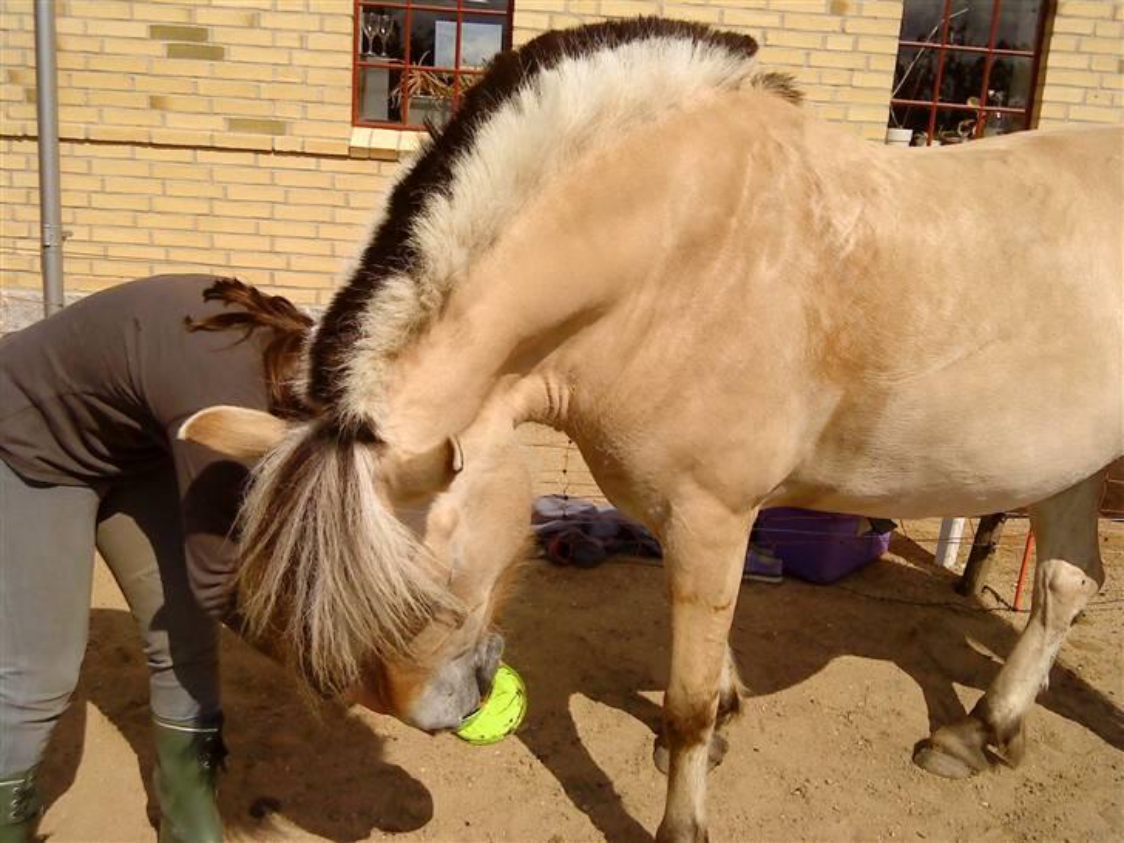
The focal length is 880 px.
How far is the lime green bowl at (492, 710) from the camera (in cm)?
295.9
